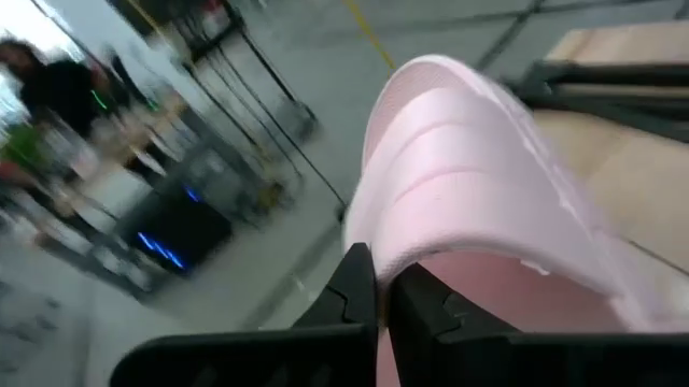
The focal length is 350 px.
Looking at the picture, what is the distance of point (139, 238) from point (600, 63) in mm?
2332

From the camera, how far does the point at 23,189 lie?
2.126 meters

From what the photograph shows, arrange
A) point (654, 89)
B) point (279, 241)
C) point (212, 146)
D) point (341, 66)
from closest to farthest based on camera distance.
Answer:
point (654, 89) < point (279, 241) < point (212, 146) < point (341, 66)

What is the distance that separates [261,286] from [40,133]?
1523 mm

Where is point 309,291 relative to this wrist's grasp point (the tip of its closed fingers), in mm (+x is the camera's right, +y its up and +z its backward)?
(-191, -438, -1564)

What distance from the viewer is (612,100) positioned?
416 millimetres

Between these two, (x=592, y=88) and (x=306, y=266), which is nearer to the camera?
(x=592, y=88)

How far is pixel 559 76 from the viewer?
1.572 ft

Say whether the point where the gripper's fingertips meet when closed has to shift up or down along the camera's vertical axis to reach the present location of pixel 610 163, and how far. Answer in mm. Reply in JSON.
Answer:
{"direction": "up", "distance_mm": 55}

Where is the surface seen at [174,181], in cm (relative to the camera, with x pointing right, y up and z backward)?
(-111.7, 10.2, -225.1)

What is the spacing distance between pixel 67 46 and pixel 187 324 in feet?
7.408

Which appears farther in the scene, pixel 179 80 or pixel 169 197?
pixel 179 80

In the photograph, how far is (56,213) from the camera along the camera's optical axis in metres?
1.973

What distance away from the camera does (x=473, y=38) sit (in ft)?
7.964

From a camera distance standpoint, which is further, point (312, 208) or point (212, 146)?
point (212, 146)

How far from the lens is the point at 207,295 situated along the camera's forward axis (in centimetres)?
209.5

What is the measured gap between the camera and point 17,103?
90.33 inches

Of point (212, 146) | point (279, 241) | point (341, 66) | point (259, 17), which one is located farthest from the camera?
point (259, 17)

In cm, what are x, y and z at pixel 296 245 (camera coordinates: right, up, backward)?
(-28.3, -27.4, -195.6)

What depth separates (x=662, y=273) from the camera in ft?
0.826

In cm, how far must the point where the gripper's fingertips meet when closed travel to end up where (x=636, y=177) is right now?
38.0

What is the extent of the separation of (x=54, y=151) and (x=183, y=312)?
1.292 meters

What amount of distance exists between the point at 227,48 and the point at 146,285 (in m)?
1.809

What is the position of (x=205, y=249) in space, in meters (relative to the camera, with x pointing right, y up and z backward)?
(-0.949, -0.355, -2.322)

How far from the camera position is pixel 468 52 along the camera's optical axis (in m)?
2.344

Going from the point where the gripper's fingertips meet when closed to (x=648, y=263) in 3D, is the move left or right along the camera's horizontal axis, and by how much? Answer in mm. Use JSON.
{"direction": "right", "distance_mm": 219}

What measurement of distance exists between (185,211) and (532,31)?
2.411 m
